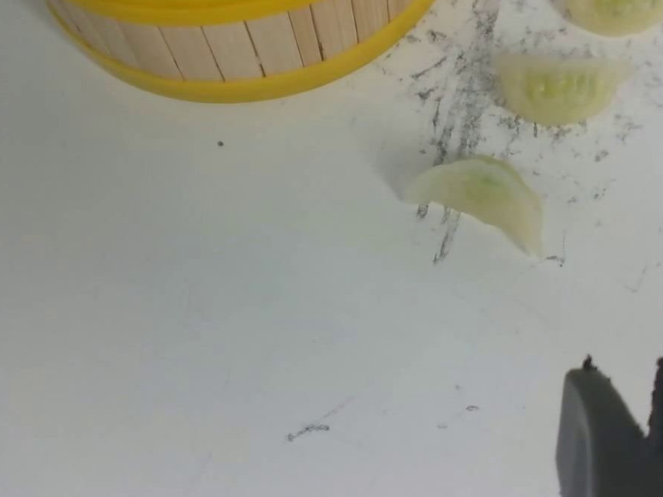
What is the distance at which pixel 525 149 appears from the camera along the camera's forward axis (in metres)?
0.306

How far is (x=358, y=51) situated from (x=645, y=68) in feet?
0.442

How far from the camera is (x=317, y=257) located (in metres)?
0.301

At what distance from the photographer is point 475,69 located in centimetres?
32.8

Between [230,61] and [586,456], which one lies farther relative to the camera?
[230,61]

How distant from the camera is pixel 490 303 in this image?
280mm

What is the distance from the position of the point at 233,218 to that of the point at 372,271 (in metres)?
0.071

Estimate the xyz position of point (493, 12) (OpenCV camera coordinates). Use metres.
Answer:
(0.081, -0.118, 0.341)

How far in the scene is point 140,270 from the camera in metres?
0.312

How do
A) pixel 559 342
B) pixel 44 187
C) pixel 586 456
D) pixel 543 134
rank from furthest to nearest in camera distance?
1. pixel 44 187
2. pixel 543 134
3. pixel 559 342
4. pixel 586 456

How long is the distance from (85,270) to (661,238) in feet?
0.830

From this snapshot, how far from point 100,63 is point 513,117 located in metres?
0.210

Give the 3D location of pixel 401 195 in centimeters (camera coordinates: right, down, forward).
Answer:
(3.2, -2.4, 30.7)

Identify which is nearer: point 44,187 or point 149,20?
point 149,20

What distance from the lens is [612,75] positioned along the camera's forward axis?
314mm

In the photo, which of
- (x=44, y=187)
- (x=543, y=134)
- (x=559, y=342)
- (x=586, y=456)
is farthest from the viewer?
(x=44, y=187)

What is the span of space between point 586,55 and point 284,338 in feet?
0.640

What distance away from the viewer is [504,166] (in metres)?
0.276

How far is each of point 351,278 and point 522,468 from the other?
10.3 cm

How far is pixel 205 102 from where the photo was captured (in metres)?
0.342

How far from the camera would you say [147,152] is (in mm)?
339

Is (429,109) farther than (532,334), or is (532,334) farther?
(429,109)

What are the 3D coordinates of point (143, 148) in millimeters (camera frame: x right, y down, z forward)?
(-92, -49, 340)
